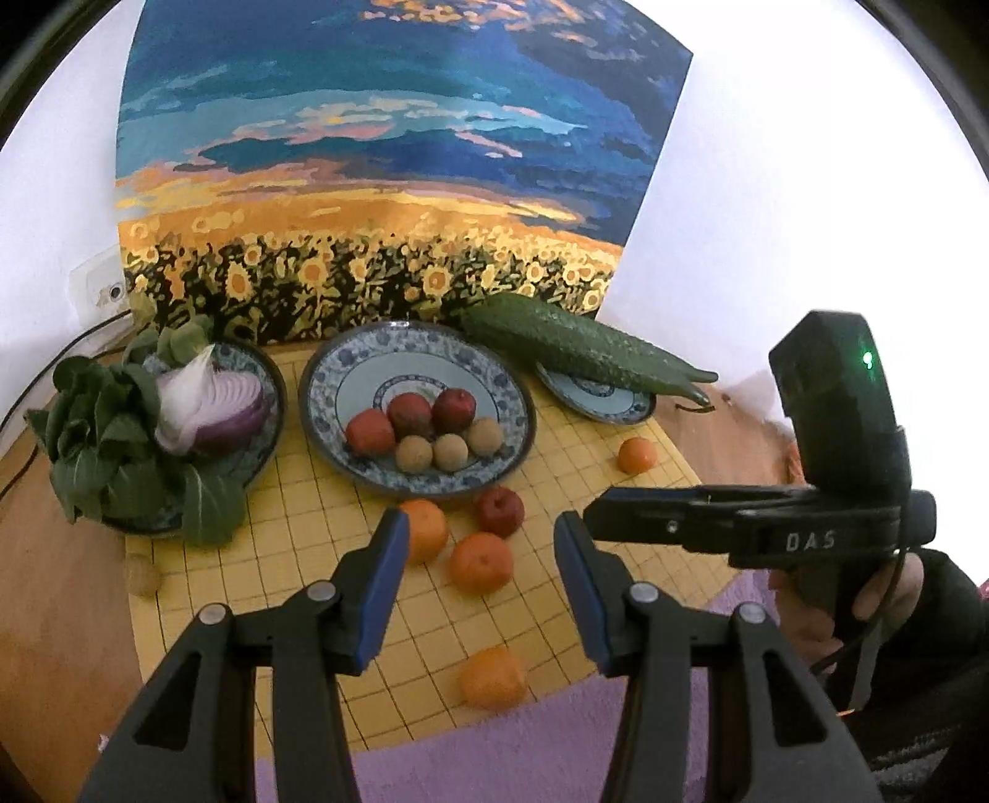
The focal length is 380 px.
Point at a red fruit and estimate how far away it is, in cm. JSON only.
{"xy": [369, 430], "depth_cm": 22.3}
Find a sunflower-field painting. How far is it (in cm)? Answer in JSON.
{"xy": [324, 168], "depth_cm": 21.0}
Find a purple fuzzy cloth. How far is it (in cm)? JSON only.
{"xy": [537, 734], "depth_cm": 14.9}
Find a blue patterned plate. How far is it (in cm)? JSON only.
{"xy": [372, 364], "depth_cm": 29.6}
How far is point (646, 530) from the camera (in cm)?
13.6
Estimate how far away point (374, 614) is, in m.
0.076
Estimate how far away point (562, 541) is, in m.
0.107
